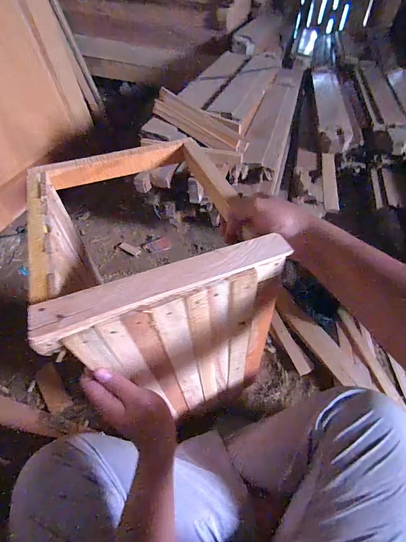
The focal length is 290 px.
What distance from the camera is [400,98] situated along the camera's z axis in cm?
126.3

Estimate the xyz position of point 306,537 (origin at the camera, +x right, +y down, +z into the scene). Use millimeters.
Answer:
(156, 400, 436)

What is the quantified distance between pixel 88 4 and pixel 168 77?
0.522 metres

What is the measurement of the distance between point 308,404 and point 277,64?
58.82 inches

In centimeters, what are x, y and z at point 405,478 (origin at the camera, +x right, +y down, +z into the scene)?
(30.2, 31.0, 43.0)

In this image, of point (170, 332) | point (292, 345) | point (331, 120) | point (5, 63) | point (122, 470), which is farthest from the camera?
point (331, 120)

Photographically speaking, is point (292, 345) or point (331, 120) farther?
point (331, 120)

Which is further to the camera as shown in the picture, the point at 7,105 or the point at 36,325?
the point at 7,105

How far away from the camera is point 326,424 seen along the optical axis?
0.498m

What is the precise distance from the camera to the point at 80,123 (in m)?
1.314

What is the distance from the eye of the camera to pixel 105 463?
467 millimetres

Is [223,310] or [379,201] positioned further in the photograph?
[379,201]

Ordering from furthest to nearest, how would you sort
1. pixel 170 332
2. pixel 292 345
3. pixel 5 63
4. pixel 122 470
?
pixel 5 63 > pixel 292 345 > pixel 122 470 > pixel 170 332

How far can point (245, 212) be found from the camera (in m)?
0.395

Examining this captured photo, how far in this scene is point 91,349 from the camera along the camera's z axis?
1.087ft

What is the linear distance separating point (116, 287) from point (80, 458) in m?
0.318

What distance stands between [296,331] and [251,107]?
863 millimetres

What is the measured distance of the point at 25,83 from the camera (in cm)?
109.0

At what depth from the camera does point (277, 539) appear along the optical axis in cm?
45.1

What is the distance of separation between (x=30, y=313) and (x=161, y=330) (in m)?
0.141

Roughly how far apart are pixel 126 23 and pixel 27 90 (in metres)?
0.900

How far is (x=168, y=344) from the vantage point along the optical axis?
0.389 metres

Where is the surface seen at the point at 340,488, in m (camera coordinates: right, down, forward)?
(0.213, 0.336, 0.448)
